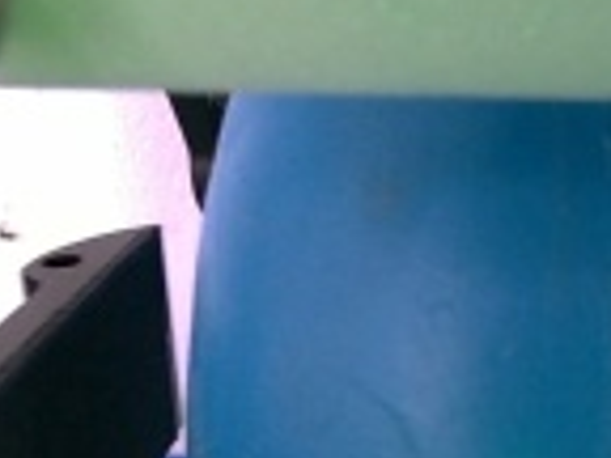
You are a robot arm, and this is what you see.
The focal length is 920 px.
* **the bottle @ (579, 426) z-depth (cm):** 6.1
* **Distance (the surface at (345, 277), the bottle @ (579, 426)) (cm):** 2.0
* **the surface at (324, 282) → the surface at (528, 400) length (cm):** 1.7
* **camera range to the surface at (345, 277) (cm):** 6.7
* **camera-to-surface at (409, 192) distance (cm):** 6.6
* **camera range to the surface at (324, 282) (cm):** 6.8
* **the surface at (528, 400) distance to camera (cm):** 6.2
